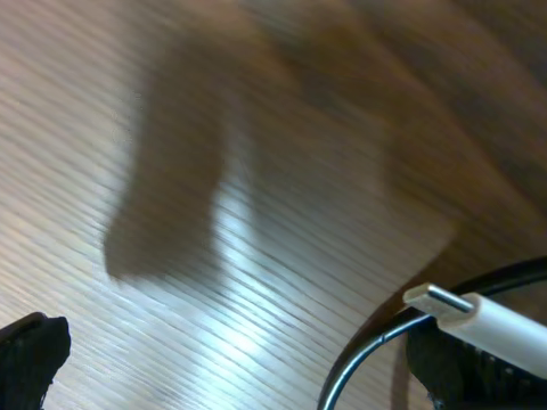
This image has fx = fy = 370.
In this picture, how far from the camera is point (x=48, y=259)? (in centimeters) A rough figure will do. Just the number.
11

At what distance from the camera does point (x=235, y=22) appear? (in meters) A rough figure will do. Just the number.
0.08

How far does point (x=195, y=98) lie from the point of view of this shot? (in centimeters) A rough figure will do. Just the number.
9

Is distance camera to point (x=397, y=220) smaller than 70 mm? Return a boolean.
False

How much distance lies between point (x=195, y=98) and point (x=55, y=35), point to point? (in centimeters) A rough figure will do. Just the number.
4

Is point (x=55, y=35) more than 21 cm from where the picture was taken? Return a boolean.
False

